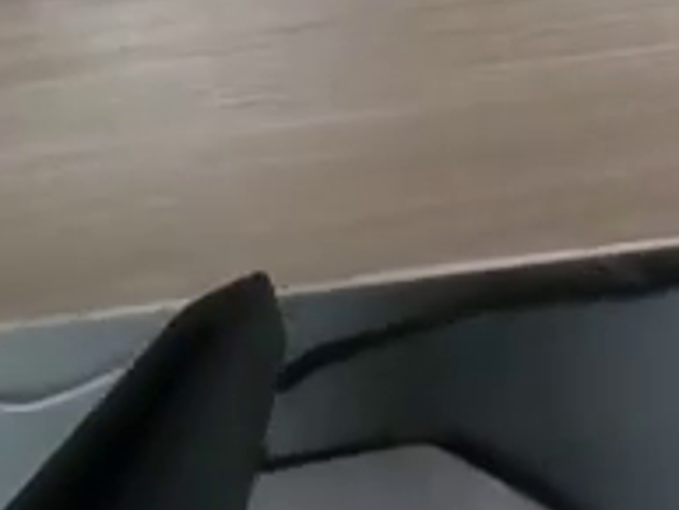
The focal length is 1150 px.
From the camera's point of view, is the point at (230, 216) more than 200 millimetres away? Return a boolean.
True
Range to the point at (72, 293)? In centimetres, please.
45.1 centimetres
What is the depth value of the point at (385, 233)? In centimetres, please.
41.9 centimetres
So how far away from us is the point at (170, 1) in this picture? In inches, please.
17.6 inches
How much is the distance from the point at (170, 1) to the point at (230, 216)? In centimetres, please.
7.9 centimetres
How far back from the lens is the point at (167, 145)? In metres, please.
0.444 metres
